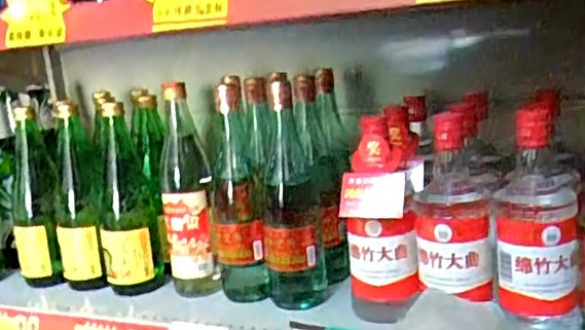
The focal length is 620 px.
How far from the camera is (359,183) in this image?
659mm

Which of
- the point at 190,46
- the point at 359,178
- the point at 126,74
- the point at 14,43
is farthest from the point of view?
the point at 126,74

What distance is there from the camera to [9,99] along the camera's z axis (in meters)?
1.072

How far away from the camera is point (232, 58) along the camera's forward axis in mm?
1001

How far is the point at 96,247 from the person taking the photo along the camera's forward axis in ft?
2.731

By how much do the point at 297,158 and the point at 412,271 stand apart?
19.7cm

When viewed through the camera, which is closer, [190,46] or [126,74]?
[190,46]

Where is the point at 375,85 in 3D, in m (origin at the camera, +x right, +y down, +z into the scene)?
(0.144, -0.137, 1.068)

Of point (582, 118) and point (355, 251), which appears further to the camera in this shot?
point (582, 118)

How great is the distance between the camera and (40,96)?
1043 millimetres

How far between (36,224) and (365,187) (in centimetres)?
48.3

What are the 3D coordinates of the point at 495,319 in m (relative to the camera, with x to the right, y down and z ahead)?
(0.198, 0.151, 0.606)

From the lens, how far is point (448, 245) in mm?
615

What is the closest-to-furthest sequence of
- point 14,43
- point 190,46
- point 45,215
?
point 14,43, point 45,215, point 190,46

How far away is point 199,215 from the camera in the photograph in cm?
77.3

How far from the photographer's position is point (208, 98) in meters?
1.049

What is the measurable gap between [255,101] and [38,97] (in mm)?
442

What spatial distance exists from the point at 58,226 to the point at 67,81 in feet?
1.255

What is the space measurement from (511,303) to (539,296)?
27 mm

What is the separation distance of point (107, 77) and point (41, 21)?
0.405m

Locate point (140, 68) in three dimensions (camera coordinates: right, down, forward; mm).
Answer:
(-262, -167, 1079)

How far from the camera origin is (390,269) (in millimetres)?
659

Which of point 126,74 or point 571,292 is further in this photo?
point 126,74
